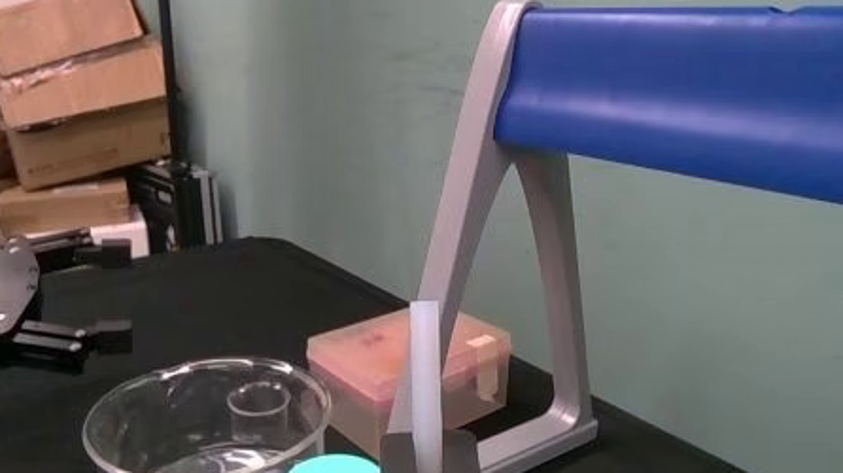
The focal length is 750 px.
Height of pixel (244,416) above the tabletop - 9.7 cm
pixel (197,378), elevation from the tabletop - 11.3 cm
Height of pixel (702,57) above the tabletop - 24.9 cm
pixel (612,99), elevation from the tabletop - 22.9 cm
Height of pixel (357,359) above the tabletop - 5.2 cm
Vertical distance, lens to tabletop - 27.4 cm
